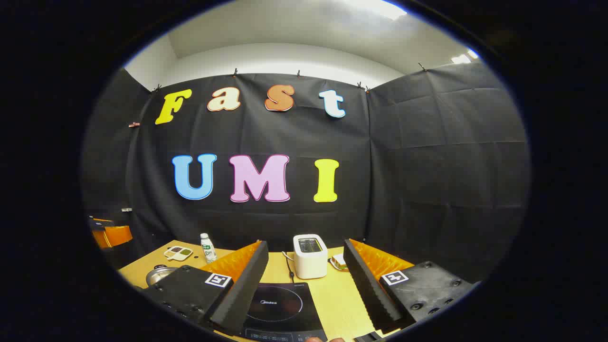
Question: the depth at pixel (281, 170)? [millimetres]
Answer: 923 mm

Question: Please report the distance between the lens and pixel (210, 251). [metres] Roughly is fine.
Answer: 0.52 m

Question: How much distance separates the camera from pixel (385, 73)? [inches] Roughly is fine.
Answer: 52 in

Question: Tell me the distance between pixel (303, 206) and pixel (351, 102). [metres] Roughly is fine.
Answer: 1.04 m

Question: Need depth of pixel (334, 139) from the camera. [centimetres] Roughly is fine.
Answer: 103 cm

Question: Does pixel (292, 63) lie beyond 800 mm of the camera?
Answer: yep

